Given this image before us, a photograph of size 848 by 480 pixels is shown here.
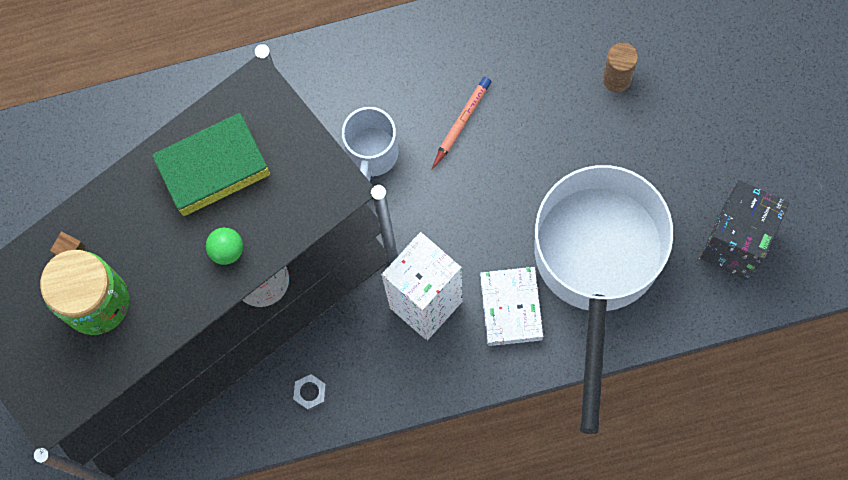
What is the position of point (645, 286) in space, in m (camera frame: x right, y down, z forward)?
(0.271, 0.057, 2.026)

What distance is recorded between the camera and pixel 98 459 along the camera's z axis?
208.6cm

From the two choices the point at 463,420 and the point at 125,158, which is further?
the point at 463,420

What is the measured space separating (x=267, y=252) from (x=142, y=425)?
1.357 feet

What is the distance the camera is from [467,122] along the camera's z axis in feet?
7.149

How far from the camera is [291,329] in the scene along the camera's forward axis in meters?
2.117

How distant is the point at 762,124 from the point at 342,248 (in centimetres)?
59.8

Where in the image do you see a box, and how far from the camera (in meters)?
(423, 286), 1.915 meters

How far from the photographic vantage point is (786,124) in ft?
7.107

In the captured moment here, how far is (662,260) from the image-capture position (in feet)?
6.811

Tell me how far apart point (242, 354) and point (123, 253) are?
349mm

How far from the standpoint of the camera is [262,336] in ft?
6.941

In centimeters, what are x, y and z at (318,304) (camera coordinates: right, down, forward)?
(-13.5, 8.3, 212.3)

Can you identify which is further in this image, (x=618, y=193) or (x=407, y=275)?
(x=618, y=193)

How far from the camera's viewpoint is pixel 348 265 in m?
2.134

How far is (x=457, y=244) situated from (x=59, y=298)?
2.034 ft

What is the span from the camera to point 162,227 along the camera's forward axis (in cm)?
180.7

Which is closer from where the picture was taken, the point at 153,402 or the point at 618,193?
the point at 153,402

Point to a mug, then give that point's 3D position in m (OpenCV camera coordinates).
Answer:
[370,140], at (-0.070, -0.131, 2.173)
